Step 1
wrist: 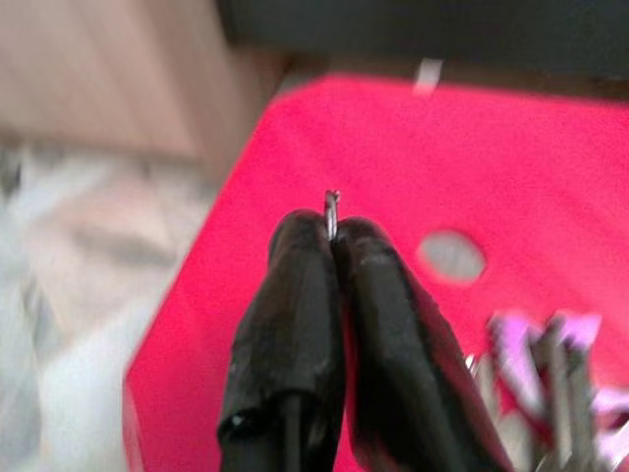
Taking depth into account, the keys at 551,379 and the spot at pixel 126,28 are 63 centimeters apart.
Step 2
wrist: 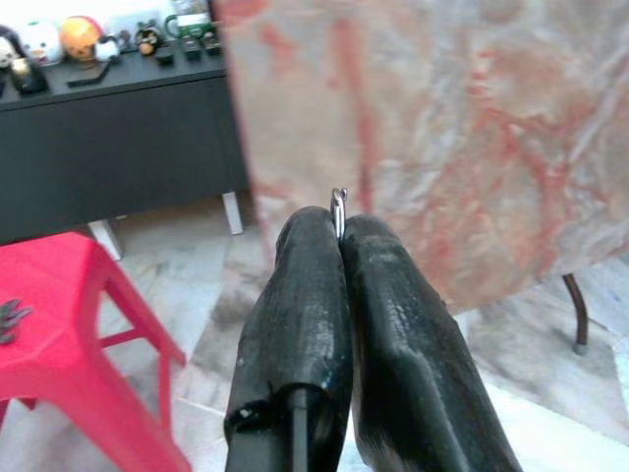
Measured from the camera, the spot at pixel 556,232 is 72 centimeters away.
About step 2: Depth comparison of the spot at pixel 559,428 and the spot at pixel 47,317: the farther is the spot at pixel 559,428.
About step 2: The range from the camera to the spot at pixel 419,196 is 55 centimeters.
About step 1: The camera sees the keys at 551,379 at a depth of 14 centimeters.
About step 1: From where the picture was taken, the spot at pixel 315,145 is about 23 centimeters away.
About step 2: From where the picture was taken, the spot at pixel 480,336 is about 100 centimeters away.
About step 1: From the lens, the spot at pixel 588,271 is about 17 centimeters away.
